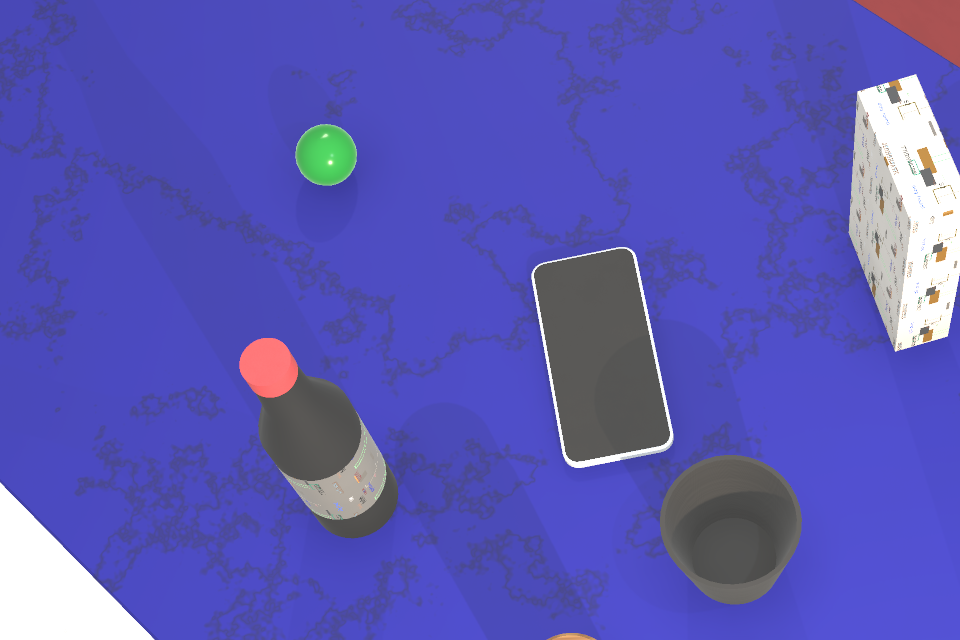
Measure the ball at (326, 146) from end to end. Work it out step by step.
Physical span ≈ 4.4 cm
Edges: (326, 124), (326, 185)
Span in pixels = 185 − 124 = 61 px
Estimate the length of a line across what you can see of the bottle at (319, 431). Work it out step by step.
Physical span ≈ 5.8 cm
Edges: (275, 462), (354, 409)
Span in pixels = √((354 − 275)² + (462 − 409)²) = 95 px
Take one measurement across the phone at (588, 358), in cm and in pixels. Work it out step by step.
Physical span ≈ 7.4 cm
Edges: (548, 367), (654, 346)
Span in pixels = √((654 − 548)² + (367 − 346)²) = 108 px
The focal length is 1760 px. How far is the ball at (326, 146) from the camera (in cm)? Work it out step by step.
Depth = focal length × physical span / span in pixels = 1760 × 4.4 / 61 = 127.0 cm
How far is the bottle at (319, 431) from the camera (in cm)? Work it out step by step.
Depth = focal length × physical span / span in pixels = 1760 × 5.8 / 95 = 107.5 cm
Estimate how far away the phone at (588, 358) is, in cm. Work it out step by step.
Depth = focal length × physical span / span in pixels = 1760 × 7.4 / 108 = 120.6 cm
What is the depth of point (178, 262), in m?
1.31
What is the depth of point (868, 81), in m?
1.28
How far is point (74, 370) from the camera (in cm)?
128.1
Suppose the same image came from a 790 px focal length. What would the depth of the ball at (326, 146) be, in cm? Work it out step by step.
Depth = focal length × physical span / span in pixels = 790 × 4.4 / 61 = 57.0 cm
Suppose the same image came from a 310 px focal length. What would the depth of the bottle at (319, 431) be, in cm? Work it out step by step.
Depth = focal length × physical span / span in pixels = 310 × 5.8 / 95 = 18.9 cm
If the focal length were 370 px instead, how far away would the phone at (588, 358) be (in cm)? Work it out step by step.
Depth = focal length × physical span / span in pixels = 370 × 7.4 / 108 = 25.4 cm
